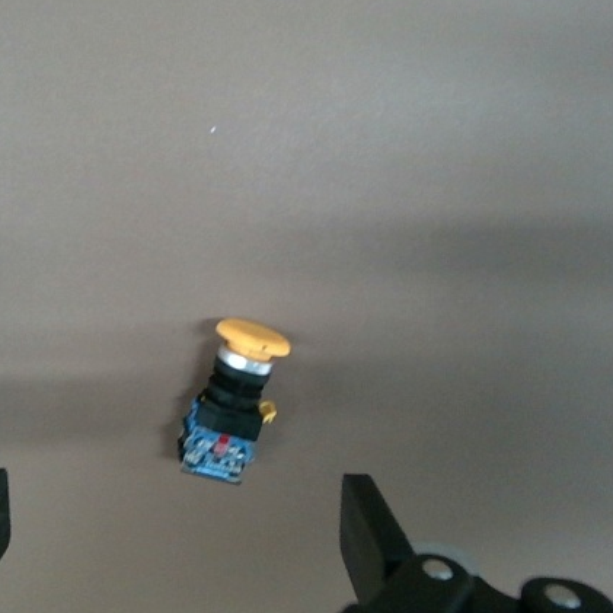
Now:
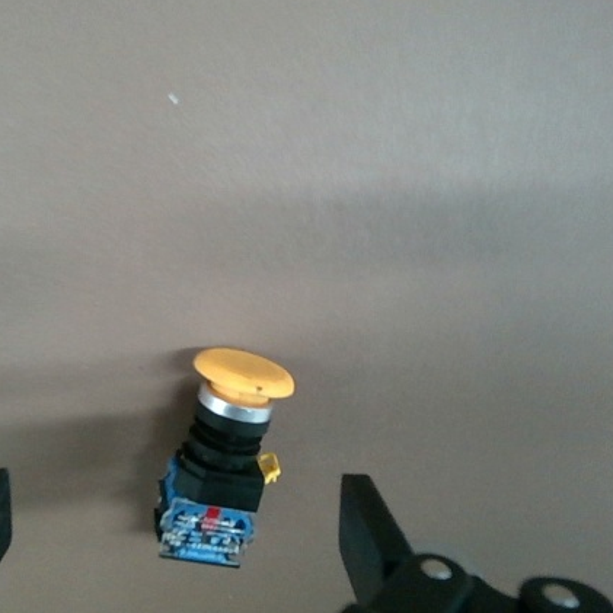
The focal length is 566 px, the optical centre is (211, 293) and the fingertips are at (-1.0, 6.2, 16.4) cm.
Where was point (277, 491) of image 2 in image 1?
[272, 427]
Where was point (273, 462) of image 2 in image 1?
[270, 407]
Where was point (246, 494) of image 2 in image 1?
[249, 428]
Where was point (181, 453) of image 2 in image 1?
[202, 395]
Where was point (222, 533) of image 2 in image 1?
[229, 456]
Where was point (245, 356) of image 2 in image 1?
[254, 324]
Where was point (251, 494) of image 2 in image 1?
[252, 428]
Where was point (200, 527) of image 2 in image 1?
[213, 450]
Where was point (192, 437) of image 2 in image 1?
[212, 383]
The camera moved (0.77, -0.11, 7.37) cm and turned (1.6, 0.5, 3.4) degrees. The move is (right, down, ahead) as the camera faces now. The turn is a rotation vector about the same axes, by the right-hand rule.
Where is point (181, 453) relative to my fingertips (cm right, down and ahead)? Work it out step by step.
Match in image 1: (202, 395)
Lens distortion: small
With the camera's turn undone = (202, 395) rotated by (-1.6, -0.5, -3.4) degrees = (204, 412)
Shift in y = 412 − 453 = -41 px
Pixels from centre = 412 − 293 = 119 px
Depth = (focal length × move down − pixels from centre × move ahead) / shift = (566 × (-0.11) − 119 × 7.37) / (-41) = (-62.26 − 877.03) / (-41) = -939.29 / (-41) = 22.9 cm
Right of the camera = (x − centre x) × depth / focal length = (181 − 211) × 22.9 / 566 = -1.2 cm
Down from the camera = (y − centre y) × depth / focal length = (453 − 293) × 22.9 / 566 = 6.5 cm
Offset = (right, down, depth) − fingertips = (-1.2, 6.5, 22.9) − (-1.0, 6.2, 16.4) = (-0.2, 0.3, 6.5) cm
Would the fingertips close on that exact spot? no
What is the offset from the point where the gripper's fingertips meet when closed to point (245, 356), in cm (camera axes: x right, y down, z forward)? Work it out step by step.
Match in image 1: (254, 324)
Lens distortion: small, but the shift is too small to rely on once the turn is undone
Depth by eye ≈ 22.2 cm
Right of the camera = (x − centre x) × depth / focal length = (245 − 211) × 22.2 / 566 = 1.3 cm
Down from the camera = (y − centre y) × depth / focal length = (356 − 293) × 22.2 / 566 = 2.5 cm
Offset = (right, down, depth) − fingertips = (1.3, 2.5, 22.2) − (-1.0, 6.2, 16.4) = (2.3, -3.7, 5.8) cm
Would the fingertips close on that exact spot? no
